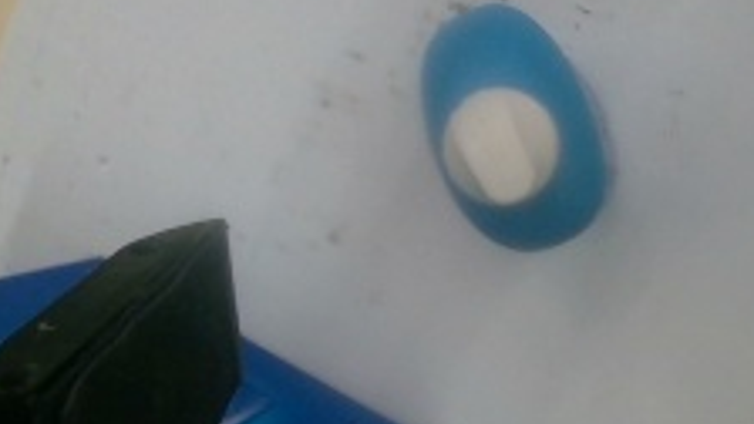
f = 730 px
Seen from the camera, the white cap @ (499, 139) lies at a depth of 19.9 cm.
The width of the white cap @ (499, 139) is 3.1 cm.
